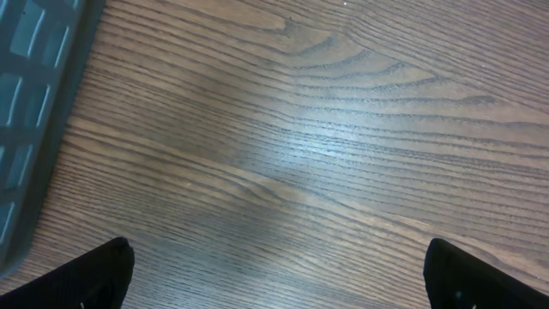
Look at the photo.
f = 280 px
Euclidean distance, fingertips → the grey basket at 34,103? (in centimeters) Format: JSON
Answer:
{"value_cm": 16.0}
